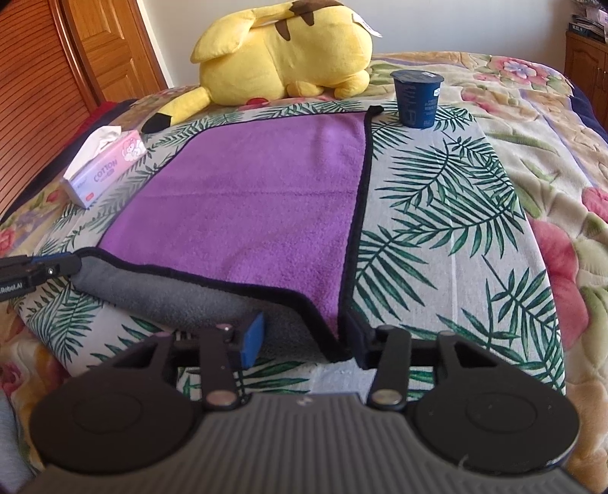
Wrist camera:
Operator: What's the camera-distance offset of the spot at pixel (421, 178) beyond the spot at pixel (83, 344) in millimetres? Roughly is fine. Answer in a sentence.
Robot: The spot at pixel (421, 178) sits 71 mm further back.
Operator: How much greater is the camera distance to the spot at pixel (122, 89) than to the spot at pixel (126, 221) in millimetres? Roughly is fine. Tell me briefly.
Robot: Just about 926 mm.
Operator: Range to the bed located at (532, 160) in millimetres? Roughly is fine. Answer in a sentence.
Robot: It's 275 mm away.
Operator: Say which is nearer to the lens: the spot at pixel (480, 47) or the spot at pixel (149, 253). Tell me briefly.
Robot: Should be the spot at pixel (149, 253).
